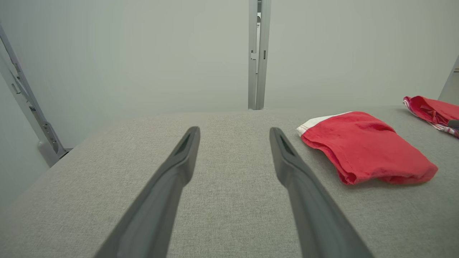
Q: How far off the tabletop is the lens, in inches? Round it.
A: It's 9 in up.
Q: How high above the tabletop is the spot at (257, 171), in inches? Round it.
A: Its height is 0 in.
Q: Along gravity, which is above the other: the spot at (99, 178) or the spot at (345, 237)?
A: The spot at (345, 237) is higher.
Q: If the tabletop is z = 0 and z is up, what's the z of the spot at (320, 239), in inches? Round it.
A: Its height is 6 in.
